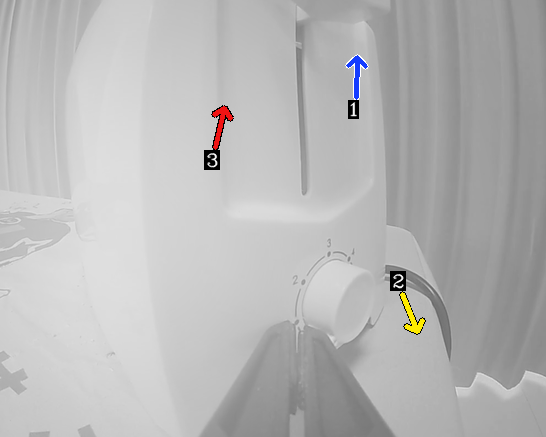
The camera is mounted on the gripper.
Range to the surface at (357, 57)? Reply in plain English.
I'd say 4.5 inches.
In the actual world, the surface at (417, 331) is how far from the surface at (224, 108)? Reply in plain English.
Roughly 5.6 inches.
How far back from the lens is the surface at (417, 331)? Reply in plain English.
Maybe 5.4 inches.
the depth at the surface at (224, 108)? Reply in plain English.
Maybe 3.1 inches.
